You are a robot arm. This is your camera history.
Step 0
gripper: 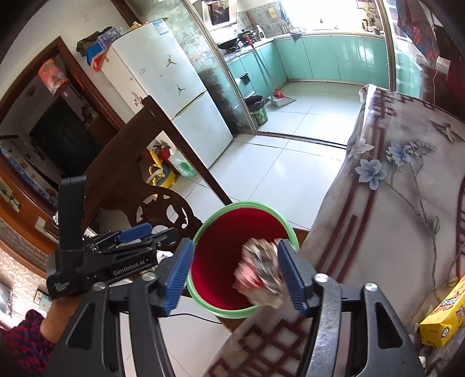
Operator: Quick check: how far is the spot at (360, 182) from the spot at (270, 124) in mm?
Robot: 1657
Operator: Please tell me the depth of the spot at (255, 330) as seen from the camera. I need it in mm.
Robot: 180
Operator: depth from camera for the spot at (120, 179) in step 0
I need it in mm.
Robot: 361
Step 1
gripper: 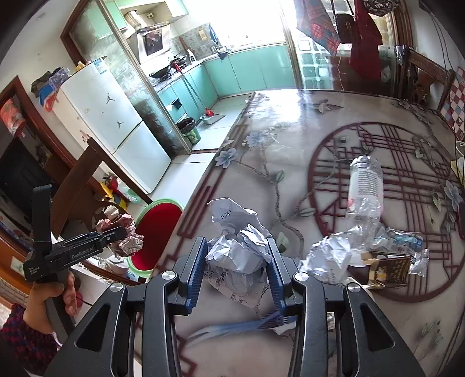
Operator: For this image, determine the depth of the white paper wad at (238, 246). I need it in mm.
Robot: 105
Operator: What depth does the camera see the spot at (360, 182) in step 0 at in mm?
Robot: 229
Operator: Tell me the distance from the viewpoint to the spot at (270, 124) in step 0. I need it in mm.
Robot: 1715
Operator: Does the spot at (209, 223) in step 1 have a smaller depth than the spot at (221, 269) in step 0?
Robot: Yes
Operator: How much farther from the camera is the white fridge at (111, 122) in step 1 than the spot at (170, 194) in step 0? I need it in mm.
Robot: 733
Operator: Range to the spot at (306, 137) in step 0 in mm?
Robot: 1384
